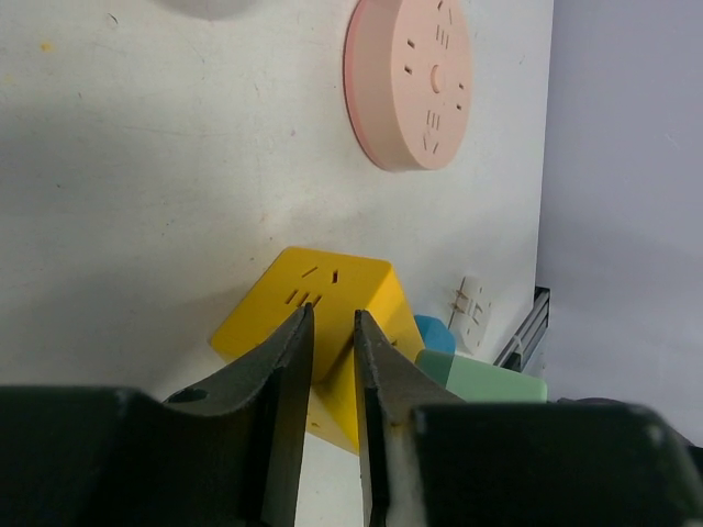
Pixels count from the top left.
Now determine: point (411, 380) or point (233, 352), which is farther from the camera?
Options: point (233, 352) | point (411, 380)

point (233, 352)

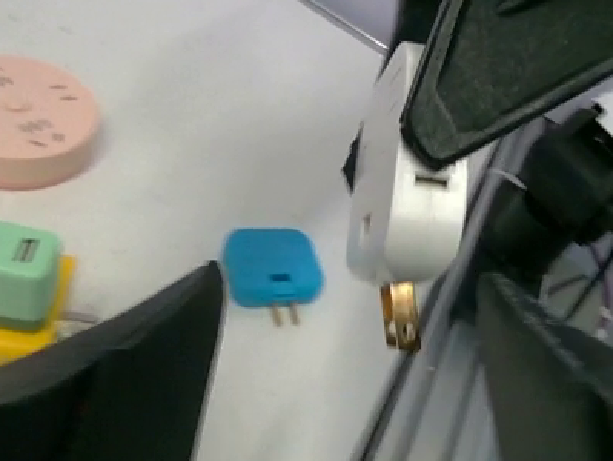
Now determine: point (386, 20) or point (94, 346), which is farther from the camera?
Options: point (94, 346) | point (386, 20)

point (386, 20)

